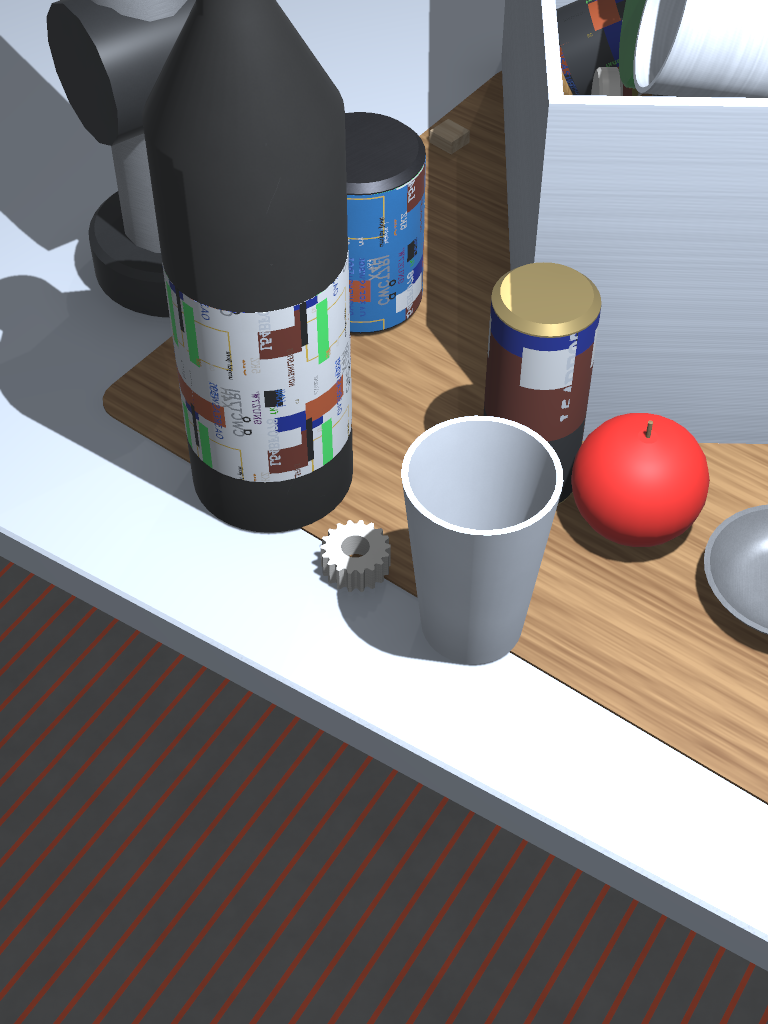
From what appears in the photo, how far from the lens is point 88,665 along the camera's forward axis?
1.891 meters

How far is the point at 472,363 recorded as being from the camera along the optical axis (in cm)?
90.7

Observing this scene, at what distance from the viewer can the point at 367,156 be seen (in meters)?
0.856

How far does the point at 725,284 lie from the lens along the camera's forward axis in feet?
2.551

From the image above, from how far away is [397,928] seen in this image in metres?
1.665

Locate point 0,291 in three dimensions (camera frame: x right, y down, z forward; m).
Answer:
(-0.235, -0.135, 0.951)

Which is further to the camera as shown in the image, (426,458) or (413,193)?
(413,193)

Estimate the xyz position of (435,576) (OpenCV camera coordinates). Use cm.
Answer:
(2.4, 3.0, 71.5)

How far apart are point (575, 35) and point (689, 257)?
1.026 ft

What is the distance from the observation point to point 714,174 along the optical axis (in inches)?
28.63

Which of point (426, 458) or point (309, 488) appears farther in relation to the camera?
point (309, 488)

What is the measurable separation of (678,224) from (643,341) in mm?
77

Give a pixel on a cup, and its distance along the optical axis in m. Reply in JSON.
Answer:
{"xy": [471, 564], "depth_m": 0.694}

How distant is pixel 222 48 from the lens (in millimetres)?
629

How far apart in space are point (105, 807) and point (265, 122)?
1.256 m

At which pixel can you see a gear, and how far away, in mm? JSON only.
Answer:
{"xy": [358, 566], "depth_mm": 787}

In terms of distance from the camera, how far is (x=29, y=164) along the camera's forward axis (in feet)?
3.396

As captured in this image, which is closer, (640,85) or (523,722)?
(523,722)

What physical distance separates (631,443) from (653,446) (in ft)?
0.036
